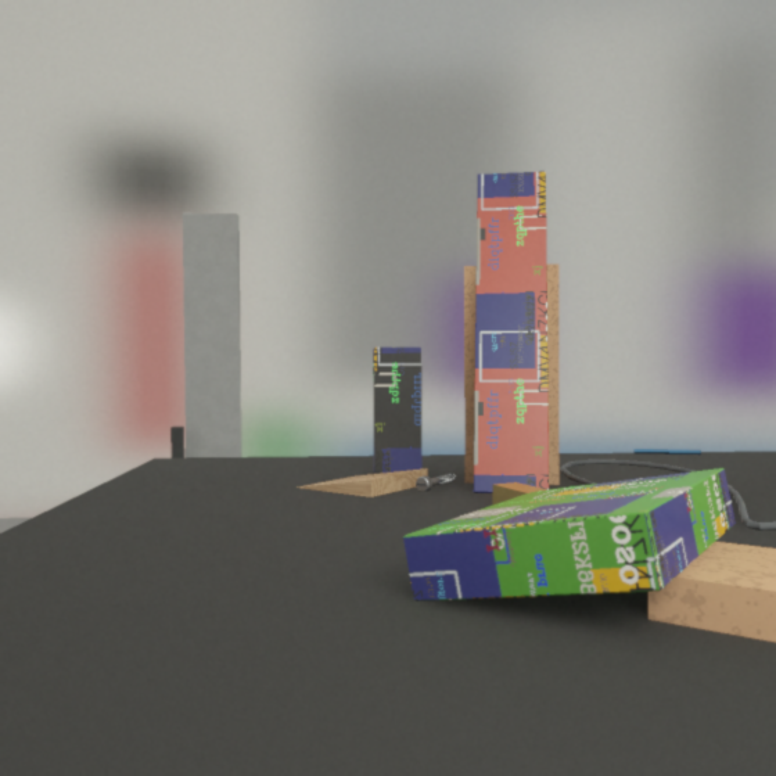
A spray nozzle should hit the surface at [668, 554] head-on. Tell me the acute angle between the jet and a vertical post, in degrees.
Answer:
78°
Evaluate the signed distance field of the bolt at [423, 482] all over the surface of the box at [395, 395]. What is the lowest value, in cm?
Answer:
4 cm
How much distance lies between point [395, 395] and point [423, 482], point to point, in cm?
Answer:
8 cm
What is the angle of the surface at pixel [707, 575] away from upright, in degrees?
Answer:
88°
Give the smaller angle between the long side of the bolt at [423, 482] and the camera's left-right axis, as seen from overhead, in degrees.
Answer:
55°
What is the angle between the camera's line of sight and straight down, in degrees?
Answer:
88°
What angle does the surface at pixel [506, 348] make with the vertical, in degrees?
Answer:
15°
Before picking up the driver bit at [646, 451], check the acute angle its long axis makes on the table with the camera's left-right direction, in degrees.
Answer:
13°
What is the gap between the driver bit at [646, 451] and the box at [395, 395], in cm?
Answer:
21 cm
